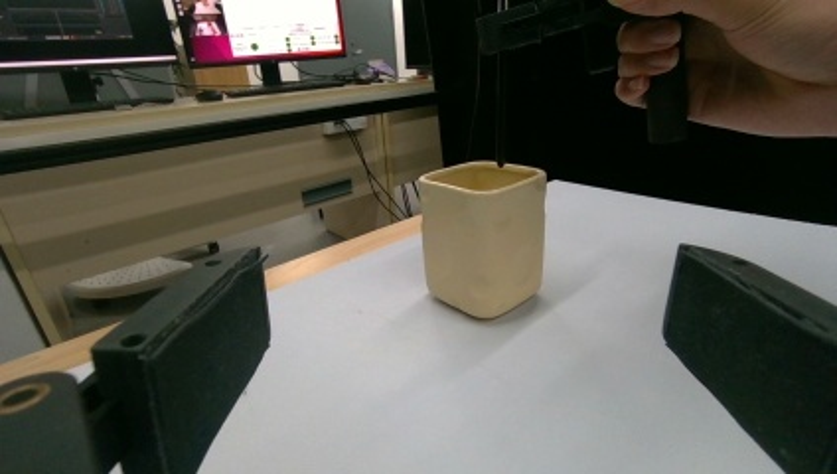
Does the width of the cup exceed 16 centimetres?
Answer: no
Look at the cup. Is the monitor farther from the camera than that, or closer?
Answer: farther
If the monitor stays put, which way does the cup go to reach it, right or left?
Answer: left
